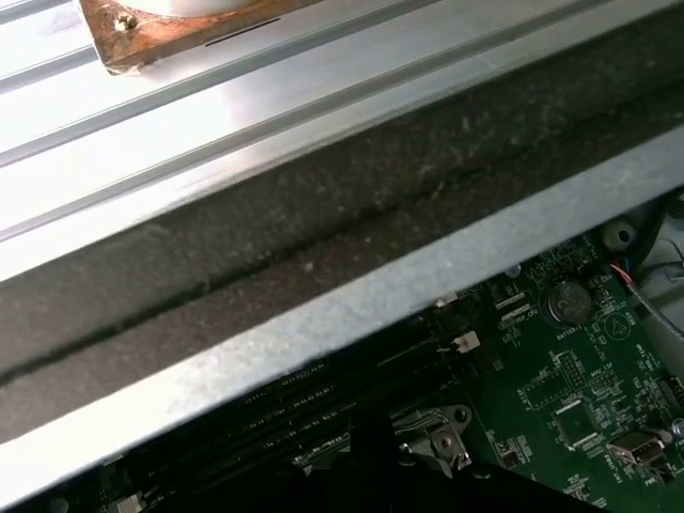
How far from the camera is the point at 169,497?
169 mm

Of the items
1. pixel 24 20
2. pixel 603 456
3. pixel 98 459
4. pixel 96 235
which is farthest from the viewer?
pixel 24 20

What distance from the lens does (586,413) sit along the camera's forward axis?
0.186 m

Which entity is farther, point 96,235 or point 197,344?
point 96,235

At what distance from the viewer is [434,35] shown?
0.238m

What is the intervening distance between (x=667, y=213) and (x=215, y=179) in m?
0.239

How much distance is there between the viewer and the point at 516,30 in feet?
0.791

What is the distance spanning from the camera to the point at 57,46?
0.227 meters

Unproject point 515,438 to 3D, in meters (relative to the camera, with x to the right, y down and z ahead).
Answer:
(0.075, 0.077, 0.182)

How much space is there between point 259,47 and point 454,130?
22.4 centimetres

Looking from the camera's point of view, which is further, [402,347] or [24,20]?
[24,20]

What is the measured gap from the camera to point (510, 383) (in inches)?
7.34

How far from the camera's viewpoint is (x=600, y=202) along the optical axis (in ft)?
0.143

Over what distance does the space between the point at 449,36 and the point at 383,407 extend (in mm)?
203

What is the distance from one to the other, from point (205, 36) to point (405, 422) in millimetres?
220

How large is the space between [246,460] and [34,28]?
0.828 feet

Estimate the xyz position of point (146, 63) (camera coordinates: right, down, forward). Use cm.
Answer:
(-10.5, -10.6, 22.5)

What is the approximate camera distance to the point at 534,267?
0.197m

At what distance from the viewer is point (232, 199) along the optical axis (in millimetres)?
40

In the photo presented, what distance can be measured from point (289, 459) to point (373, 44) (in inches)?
8.52

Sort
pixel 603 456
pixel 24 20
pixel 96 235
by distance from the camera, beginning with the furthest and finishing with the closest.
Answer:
pixel 24 20 > pixel 96 235 > pixel 603 456

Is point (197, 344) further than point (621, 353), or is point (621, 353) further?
point (621, 353)

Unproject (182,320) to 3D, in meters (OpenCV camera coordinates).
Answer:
(-0.015, 0.005, 0.039)
